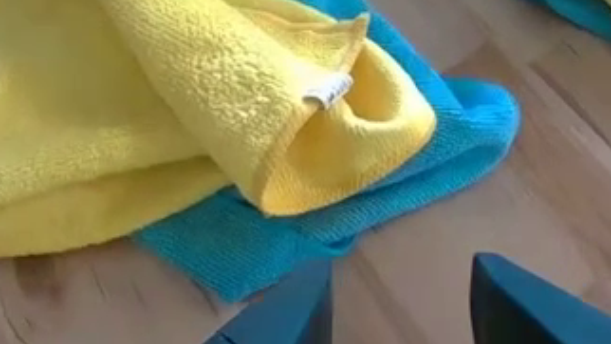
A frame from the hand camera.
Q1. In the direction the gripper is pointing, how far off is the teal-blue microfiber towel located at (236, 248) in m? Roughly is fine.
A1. I'd say 0.14 m.

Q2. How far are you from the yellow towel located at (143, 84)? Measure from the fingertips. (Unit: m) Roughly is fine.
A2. I estimate 0.17 m.

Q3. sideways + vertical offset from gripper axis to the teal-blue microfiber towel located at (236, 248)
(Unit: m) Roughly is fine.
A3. Shift 0.06 m to the left and 0.06 m down.

